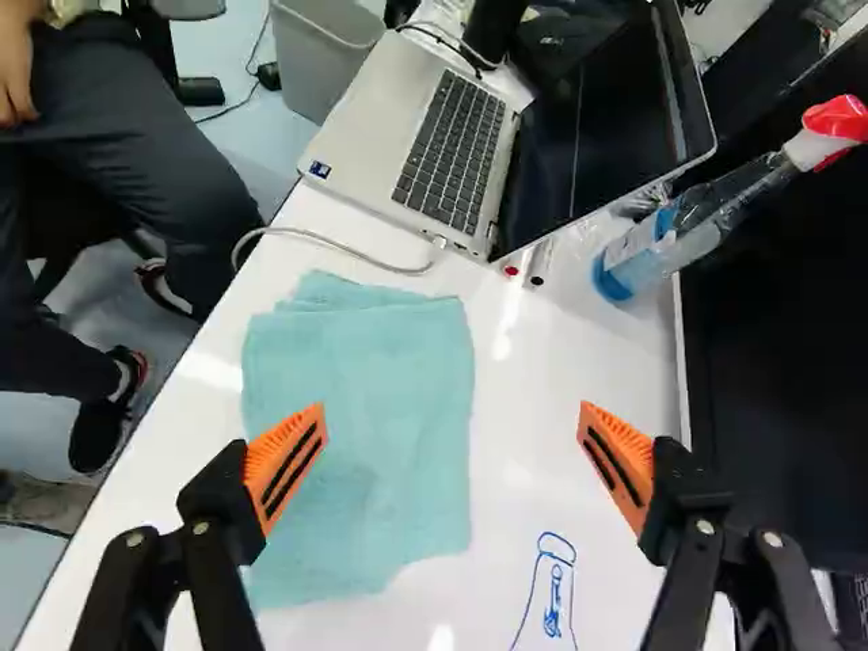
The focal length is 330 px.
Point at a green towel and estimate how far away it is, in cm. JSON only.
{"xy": [368, 408], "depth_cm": 25.7}
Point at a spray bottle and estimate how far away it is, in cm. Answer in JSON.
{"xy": [644, 259], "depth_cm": 38.9}
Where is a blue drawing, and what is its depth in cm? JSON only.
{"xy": [552, 623], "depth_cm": 27.8}
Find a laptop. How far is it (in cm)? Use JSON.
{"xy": [448, 151], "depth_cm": 41.4}
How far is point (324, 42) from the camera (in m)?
1.01
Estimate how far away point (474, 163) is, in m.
0.42
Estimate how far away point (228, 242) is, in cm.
49.8
